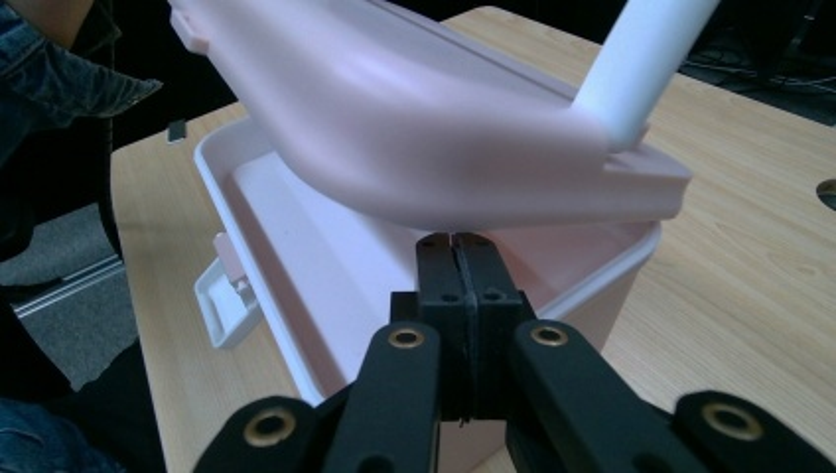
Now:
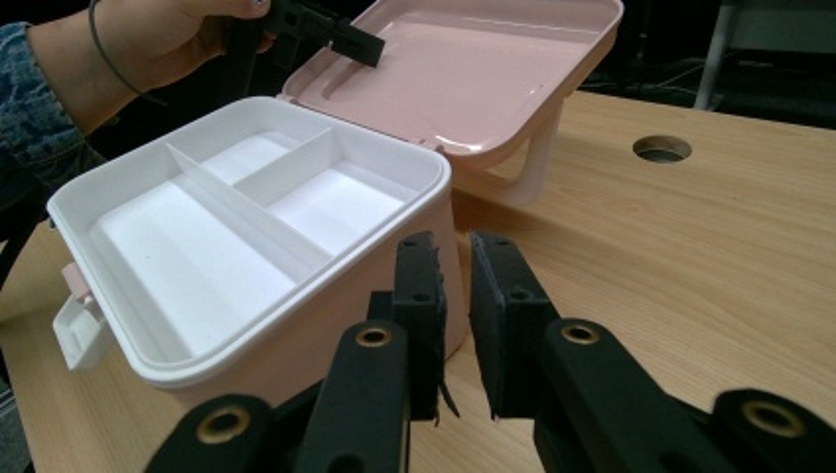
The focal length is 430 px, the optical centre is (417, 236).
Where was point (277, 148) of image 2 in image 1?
hidden
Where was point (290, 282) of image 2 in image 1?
hidden
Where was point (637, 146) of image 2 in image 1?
[819, 188]
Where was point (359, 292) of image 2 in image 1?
hidden
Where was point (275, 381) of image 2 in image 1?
hidden
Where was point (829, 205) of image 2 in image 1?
out of view
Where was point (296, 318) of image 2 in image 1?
hidden
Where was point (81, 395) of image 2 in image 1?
[191, 328]
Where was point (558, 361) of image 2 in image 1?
on the gripper
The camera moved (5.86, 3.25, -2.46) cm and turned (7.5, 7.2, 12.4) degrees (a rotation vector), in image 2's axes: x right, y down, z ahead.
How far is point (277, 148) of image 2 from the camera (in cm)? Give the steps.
Same point in image 1: hidden, so can't triangulate
Depth by eye ≈ 31.1 cm
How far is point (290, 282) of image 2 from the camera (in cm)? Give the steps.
Same point in image 1: hidden, so can't triangulate
Depth by eye ≈ 20.3 cm
